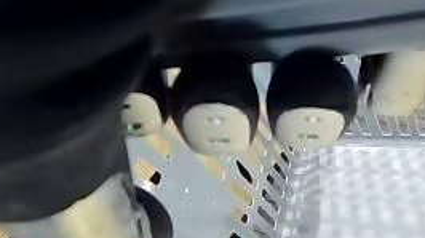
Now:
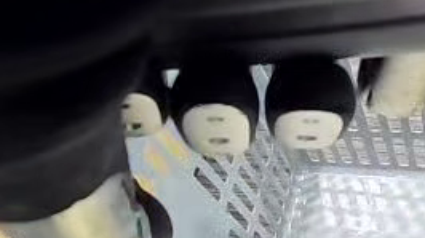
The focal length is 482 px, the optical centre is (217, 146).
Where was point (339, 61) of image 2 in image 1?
on the gripper
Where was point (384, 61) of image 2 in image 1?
on the gripper
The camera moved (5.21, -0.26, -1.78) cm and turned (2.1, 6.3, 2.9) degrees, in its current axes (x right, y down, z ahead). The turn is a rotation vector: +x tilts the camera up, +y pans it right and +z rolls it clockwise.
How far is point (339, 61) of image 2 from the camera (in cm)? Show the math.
Match in image 1: it moves with the camera, so can't triangulate
Depth: about 9.0 cm
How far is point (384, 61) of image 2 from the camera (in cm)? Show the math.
Match in image 1: it moves with the camera, so can't triangulate
Depth: about 9.2 cm
